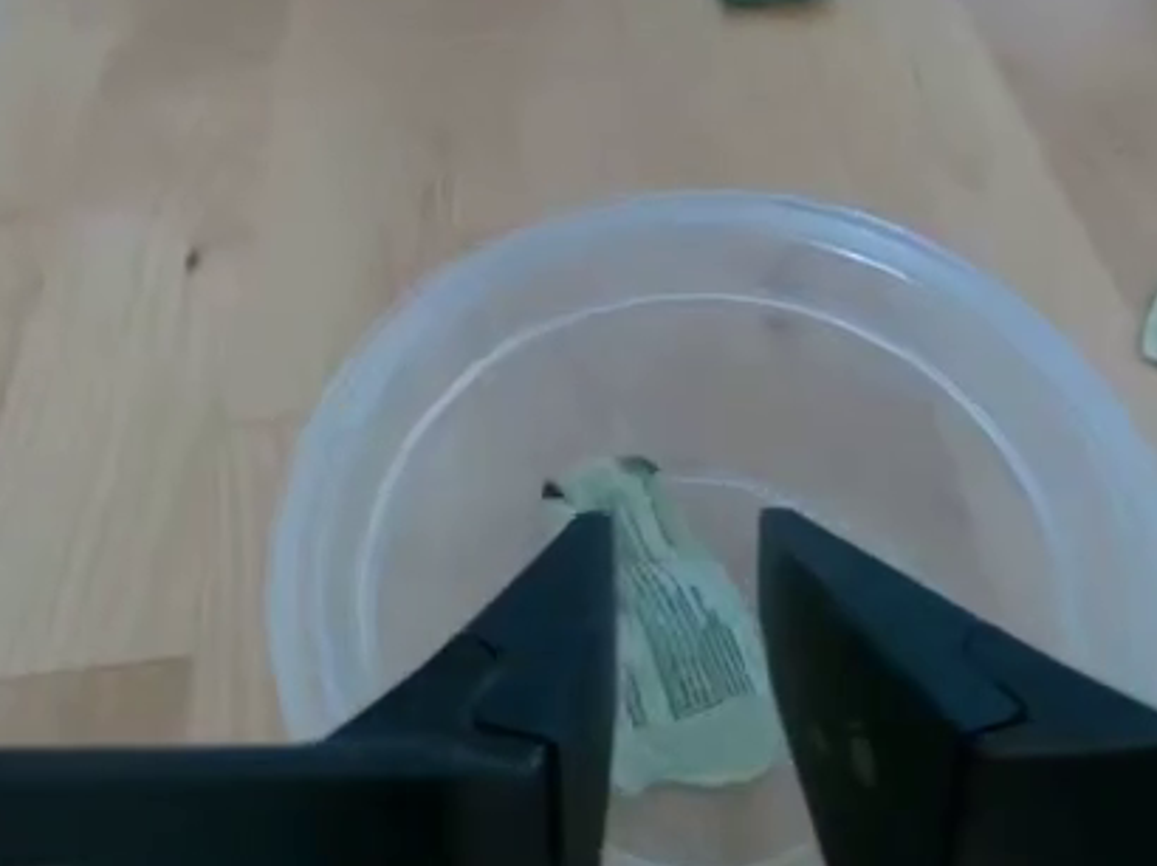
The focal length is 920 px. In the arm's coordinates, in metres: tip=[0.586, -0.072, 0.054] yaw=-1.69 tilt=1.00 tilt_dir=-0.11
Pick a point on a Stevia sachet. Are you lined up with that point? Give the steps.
Stevia sachet: at (673, 653)
Going straight down, the gripper lands at: (670, 623)
Error right in the image ~ -0.001 m
Error up in the image ~ -0.004 m
Image right, in the arm's axes = (cos(yaw), sin(yaw)) = (cos(-1.69), sin(-1.69)) = (-0.119, -0.993)
Image up, in the arm's axes = (-sin(yaw), cos(yaw)) = (0.993, -0.119)
Move = error right * image right + error up * image up = -0.001 * (-0.119, -0.993) + (-0.004) * (0.993, -0.119) = (-0.004, 0.001) m
Target = tip + move = (0.586, -0.072) + (-0.004, 0.001) = (0.582, -0.071) m
Distance to move = sqrt((-0.004)**2 + 0.001**2) = 0.004 m
Lined up (within 0.02 m)? 0.004 < 0.02, so yes
